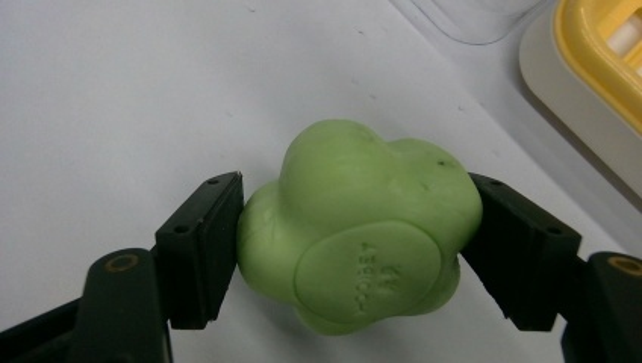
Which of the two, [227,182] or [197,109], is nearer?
[227,182]

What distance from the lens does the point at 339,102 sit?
0.135 m

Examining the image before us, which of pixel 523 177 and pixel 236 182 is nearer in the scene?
pixel 236 182

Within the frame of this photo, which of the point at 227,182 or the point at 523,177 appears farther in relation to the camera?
the point at 523,177

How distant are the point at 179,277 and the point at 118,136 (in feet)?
0.287

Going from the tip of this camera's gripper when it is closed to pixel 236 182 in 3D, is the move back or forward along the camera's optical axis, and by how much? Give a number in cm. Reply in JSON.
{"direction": "back", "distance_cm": 2.4}

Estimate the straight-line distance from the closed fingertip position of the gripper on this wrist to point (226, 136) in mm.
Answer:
55

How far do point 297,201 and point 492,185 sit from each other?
0.174 feet

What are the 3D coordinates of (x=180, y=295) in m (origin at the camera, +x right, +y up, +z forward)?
(-0.029, -0.024, 0.068)

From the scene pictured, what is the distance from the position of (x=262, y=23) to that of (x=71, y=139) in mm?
89

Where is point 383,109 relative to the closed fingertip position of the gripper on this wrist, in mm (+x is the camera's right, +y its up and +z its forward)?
(17, 36, 24)

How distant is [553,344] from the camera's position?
12.4 cm

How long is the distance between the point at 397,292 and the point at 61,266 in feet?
0.396

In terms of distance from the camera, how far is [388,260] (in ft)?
0.241

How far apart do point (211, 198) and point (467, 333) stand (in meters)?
0.108

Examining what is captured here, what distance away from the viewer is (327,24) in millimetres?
140

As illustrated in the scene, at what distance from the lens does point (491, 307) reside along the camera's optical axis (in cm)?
12.6

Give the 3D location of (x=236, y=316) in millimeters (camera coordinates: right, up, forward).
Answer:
(-31, -50, 121)

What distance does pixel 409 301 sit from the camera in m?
0.079

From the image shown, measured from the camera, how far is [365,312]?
0.259ft

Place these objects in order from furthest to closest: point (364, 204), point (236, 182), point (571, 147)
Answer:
point (571, 147), point (236, 182), point (364, 204)

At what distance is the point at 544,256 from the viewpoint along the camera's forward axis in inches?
2.61

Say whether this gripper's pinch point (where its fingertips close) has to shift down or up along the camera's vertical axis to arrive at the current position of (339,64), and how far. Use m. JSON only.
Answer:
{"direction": "up", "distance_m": 0.056}

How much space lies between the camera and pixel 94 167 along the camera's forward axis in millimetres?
126

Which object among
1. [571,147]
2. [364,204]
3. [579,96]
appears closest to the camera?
[364,204]

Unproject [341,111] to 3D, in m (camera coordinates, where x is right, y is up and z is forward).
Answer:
(0.009, 0.029, 0.135)

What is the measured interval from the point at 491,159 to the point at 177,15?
14.3cm
